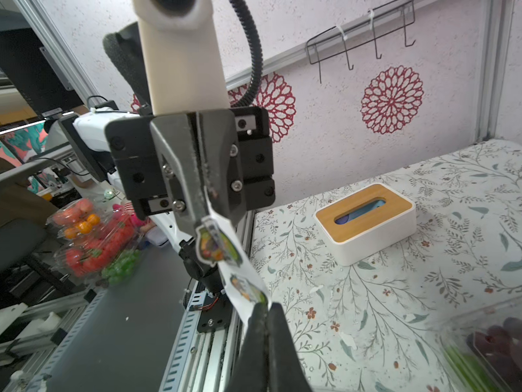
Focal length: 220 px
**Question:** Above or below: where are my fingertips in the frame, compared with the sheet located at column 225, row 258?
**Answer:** below

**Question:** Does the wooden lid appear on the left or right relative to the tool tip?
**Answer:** right

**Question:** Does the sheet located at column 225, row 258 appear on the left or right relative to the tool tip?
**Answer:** left

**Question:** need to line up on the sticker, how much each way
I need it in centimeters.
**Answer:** left by 0.8, up by 1.0

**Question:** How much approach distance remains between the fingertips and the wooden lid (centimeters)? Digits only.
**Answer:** 31.0

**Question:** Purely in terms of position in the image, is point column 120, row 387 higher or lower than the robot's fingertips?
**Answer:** lower

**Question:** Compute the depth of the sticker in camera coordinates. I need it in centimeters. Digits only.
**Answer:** 9.3

